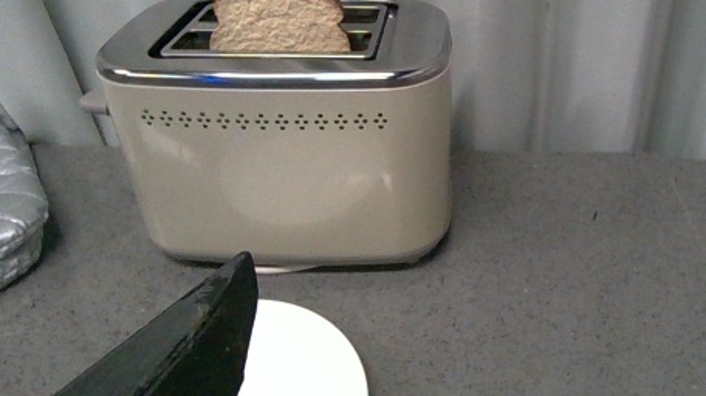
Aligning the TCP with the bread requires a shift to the left.
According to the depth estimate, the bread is 0.44 meters from the camera.
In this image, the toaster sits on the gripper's left.
